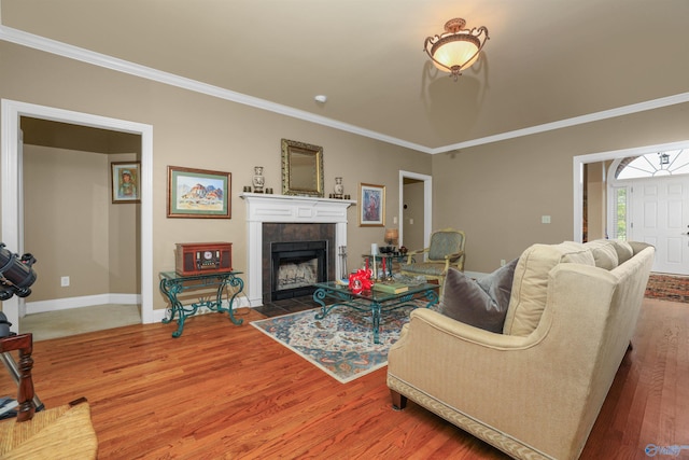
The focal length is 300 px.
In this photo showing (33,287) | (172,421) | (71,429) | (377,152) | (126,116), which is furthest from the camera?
(377,152)

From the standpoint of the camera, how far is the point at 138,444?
57.6 inches

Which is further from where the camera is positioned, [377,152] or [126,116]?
[377,152]

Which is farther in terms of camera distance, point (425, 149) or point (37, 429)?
point (425, 149)

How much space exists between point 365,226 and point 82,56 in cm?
398

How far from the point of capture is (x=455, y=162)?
6016 millimetres

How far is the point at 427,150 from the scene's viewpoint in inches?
245

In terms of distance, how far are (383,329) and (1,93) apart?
394 centimetres

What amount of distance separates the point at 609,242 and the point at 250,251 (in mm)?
3512

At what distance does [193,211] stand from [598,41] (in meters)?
4.30

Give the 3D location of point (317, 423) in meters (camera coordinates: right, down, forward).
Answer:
(-0.15, 1.03, 1.61)

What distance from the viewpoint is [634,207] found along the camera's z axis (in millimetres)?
6695

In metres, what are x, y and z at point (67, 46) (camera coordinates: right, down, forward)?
(-2.51, -1.66, 2.73)

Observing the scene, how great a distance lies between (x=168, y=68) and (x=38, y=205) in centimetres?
240

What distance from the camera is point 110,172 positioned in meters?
4.14

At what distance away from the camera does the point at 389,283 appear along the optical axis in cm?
303

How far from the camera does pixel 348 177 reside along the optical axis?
4.92 metres

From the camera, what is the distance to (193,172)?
3.43 metres

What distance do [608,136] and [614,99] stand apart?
0.63m

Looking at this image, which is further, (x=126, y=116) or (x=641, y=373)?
(x=126, y=116)

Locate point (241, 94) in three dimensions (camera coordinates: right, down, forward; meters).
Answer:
(-1.27, -1.67, 3.72)

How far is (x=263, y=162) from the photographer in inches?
157

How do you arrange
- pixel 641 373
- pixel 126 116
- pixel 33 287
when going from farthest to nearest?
pixel 33 287, pixel 126 116, pixel 641 373
